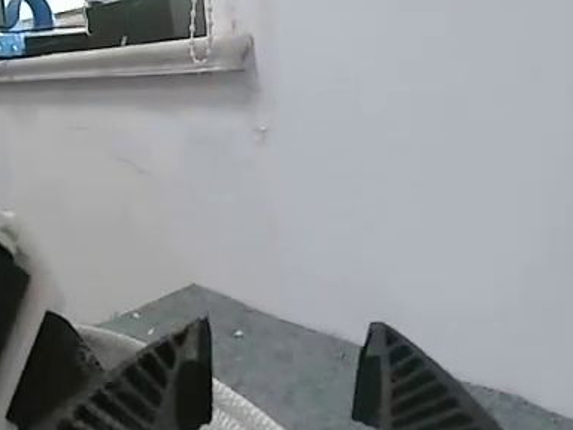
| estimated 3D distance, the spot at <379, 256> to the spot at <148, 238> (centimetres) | 31 |
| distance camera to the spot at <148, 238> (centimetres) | 75 |
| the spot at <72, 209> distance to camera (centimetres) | 85 |
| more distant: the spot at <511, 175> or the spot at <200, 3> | spot at <200, 3> |
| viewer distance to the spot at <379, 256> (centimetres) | 53 |
